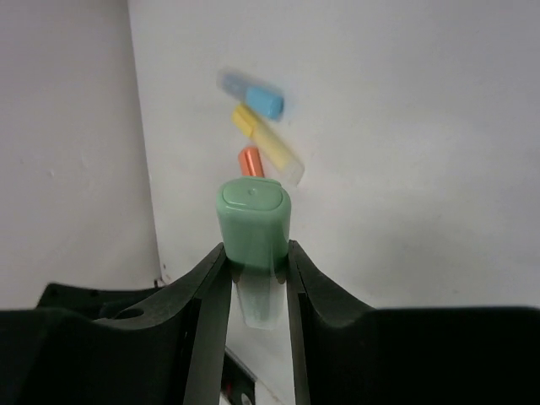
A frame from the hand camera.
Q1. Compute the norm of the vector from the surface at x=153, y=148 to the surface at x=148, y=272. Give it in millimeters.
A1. My estimate is 308 millimeters.

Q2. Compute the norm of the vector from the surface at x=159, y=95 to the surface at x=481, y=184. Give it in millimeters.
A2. My estimate is 521 millimeters.

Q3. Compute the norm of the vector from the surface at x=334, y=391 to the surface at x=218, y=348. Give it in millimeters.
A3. My estimate is 61 millimeters.

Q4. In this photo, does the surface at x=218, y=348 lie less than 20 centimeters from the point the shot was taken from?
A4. yes

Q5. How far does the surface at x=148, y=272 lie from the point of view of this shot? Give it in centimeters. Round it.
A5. Close to 78 centimeters.

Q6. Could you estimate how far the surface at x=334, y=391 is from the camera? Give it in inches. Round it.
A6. Approximately 2 inches.

